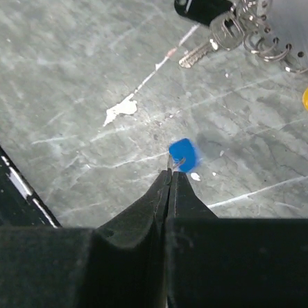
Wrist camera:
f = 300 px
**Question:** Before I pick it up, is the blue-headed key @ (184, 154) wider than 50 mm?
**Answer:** no

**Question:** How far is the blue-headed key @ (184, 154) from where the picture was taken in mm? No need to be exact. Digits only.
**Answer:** 224

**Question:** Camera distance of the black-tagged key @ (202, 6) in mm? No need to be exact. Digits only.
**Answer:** 221

